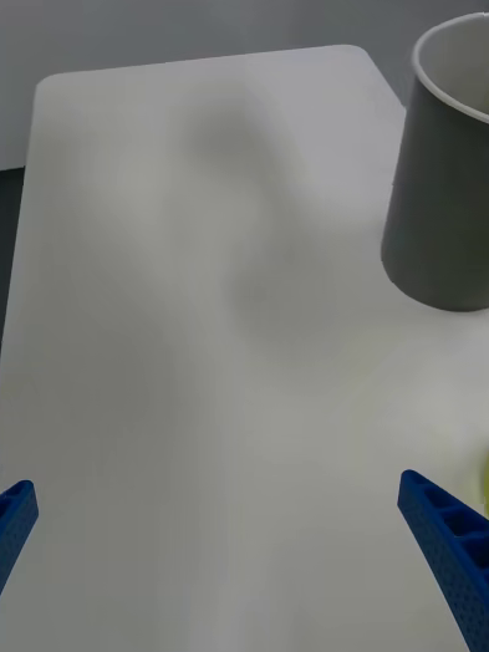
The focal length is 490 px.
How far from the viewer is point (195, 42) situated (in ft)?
5.42

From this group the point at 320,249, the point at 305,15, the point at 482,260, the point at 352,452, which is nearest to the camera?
the point at 352,452

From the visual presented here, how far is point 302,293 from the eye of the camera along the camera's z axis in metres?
0.57

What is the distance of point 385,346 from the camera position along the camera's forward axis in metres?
0.53

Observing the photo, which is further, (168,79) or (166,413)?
(168,79)

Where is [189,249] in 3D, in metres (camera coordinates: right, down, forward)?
(-0.069, -0.095, 0.613)

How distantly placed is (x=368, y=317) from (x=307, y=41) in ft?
5.01

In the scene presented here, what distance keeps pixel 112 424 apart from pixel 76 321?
5.44 inches

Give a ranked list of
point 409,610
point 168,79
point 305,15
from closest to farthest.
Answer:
point 409,610 → point 168,79 → point 305,15

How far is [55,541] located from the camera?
1.295 feet

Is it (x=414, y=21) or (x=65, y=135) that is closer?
(x=65, y=135)

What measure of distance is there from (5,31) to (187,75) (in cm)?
100.3

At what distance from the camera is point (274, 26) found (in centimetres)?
166.8

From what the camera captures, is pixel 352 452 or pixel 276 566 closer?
pixel 276 566

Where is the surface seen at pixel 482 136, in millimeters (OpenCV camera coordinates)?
(182, -145, 388)

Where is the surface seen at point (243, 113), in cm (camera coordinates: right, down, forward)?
(-0.3, -34.2, 80.4)

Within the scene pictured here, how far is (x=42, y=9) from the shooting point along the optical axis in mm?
1479

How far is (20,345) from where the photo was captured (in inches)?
20.22

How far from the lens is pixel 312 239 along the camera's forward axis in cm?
62.6

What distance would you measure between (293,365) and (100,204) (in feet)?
1.16

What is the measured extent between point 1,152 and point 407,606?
1.97 meters

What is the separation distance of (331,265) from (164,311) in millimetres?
208

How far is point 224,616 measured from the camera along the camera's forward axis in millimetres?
369
